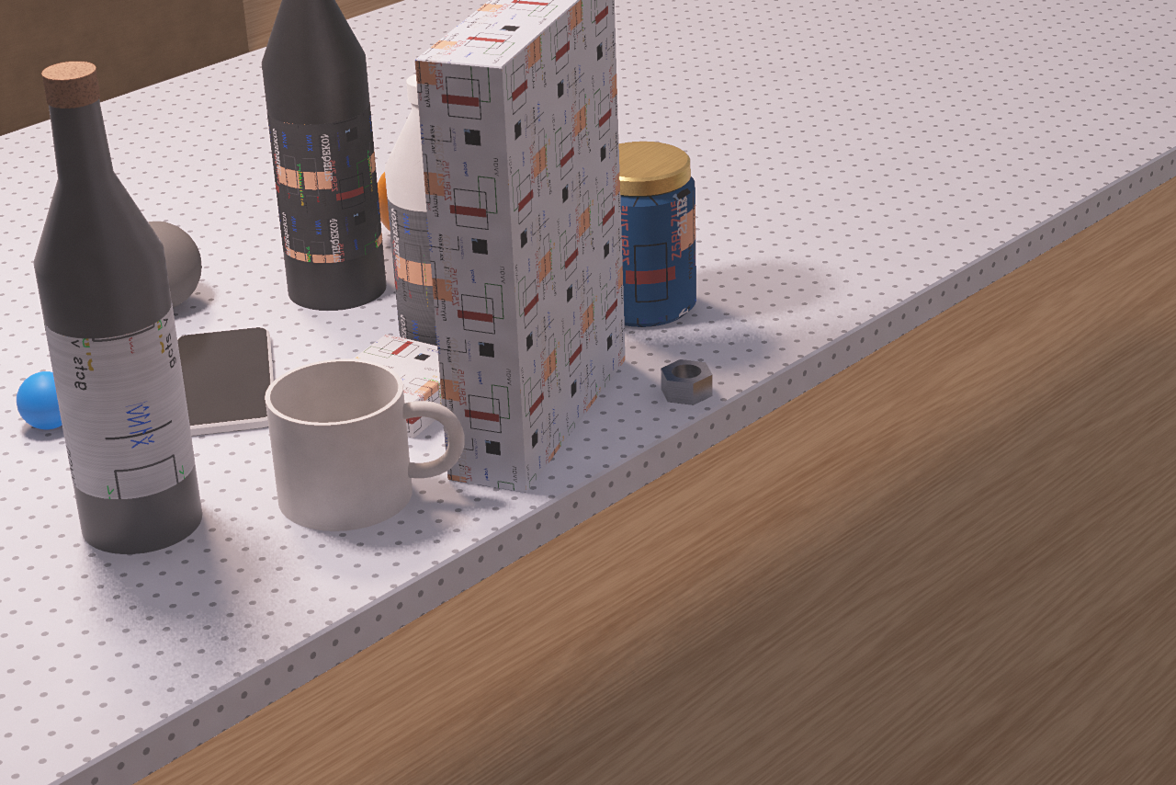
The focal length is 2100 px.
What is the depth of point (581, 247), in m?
1.375
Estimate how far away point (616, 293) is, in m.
1.456
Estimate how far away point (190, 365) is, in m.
1.497
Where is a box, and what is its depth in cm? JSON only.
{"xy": [523, 227], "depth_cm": 127.1}
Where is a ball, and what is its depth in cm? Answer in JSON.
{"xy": [39, 401], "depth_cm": 141.4}
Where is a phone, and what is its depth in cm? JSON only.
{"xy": [226, 380], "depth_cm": 147.5}
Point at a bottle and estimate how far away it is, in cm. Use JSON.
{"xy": [112, 338], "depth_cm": 122.5}
